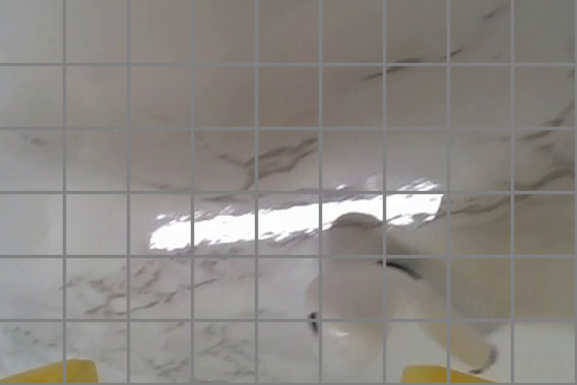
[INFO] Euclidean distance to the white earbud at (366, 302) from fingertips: 0.9 inches.
